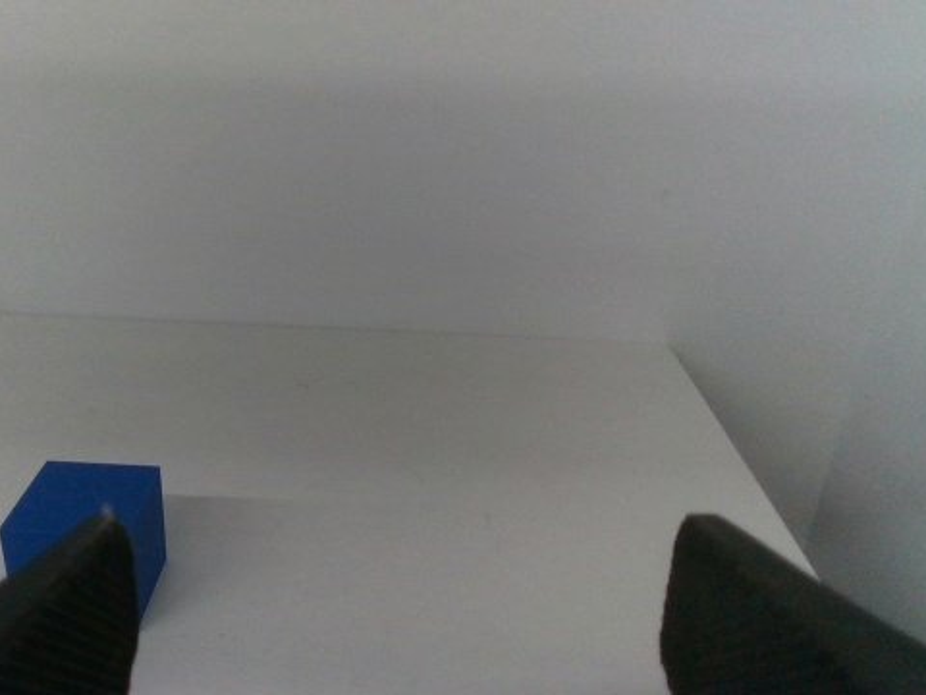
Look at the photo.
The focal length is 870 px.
How far does the TCP still need to travel forward to reach the level of the blue cube located at <74, 491>? Answer in metres.
0.226 m.
left or right to line up w/ the blue cube located at <74, 491>?
Left.
